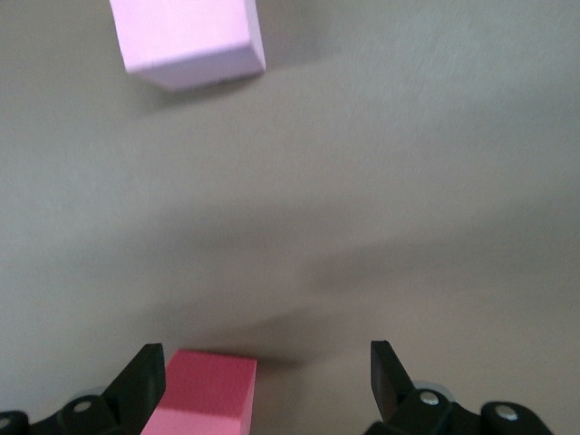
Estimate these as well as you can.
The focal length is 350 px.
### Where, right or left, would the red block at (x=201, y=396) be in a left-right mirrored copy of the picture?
Right

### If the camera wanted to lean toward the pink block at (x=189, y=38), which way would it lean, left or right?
Left

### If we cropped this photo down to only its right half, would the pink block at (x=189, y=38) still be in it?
No

